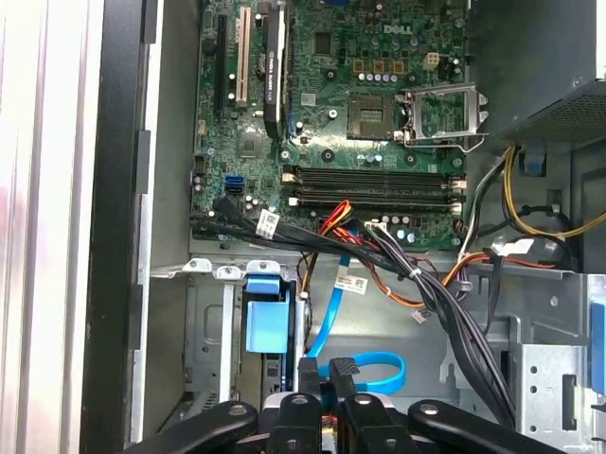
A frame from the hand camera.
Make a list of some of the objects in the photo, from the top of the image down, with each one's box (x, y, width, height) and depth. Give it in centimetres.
- green motherboard: [192, 0, 274, 250]; 34.5 cm
- metal CPU socket bracket: [394, 82, 95, 71]; 34.2 cm
- yellow cable: [504, 148, 102, 90]; 33.0 cm
- black cable bundle: [191, 198, 324, 230]; 23.5 cm
- blue plastic latch: [246, 275, 34, 20]; 19.1 cm
- blue plastic latch: [246, 293, 44, 61]; 19.6 cm
- blue plastic latch: [590, 303, 16, 91]; 19.0 cm

